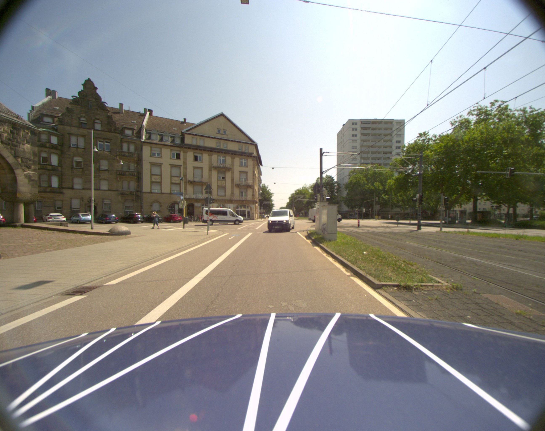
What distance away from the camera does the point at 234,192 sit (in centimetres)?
4443

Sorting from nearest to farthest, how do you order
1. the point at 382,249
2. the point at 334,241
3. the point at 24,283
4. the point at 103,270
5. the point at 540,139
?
the point at 24,283 → the point at 103,270 → the point at 382,249 → the point at 334,241 → the point at 540,139

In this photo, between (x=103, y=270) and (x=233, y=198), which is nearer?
(x=103, y=270)

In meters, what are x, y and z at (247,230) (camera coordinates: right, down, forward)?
(-2.57, 1.32, 19.14)

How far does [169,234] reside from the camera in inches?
595

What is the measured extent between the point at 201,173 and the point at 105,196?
17.4 meters

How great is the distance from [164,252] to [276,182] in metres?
49.6

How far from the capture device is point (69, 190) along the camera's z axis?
3269cm

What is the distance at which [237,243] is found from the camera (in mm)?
11260

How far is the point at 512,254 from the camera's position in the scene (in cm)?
723

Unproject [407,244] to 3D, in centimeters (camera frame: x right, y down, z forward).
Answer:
(689, 137, 987)

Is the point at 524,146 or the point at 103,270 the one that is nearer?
the point at 103,270

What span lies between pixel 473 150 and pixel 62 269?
44.9 meters

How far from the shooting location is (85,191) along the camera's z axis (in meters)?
33.6

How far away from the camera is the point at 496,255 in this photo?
23.8 feet

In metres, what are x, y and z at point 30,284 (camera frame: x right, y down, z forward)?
(-6.06, 1.65, 4.77)

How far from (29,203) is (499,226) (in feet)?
160

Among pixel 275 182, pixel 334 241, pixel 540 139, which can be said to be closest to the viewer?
pixel 334 241

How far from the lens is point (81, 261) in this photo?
22.7 ft

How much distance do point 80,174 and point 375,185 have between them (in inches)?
3035

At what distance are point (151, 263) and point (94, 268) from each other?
156 centimetres

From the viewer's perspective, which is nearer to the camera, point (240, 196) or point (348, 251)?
point (348, 251)

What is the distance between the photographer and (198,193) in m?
41.5
